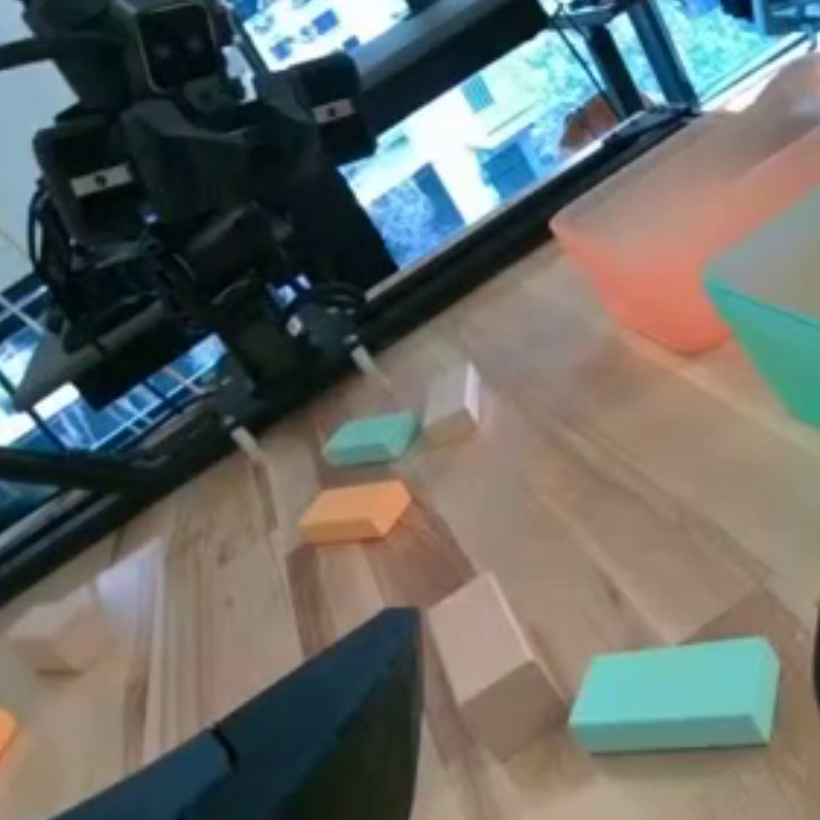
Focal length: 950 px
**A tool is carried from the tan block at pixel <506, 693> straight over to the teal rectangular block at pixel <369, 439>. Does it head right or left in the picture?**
Left.

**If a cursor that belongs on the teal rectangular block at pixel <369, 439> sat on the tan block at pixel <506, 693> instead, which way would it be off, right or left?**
Right.

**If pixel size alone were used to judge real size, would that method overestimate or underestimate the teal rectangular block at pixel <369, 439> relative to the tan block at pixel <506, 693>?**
Underestimate.

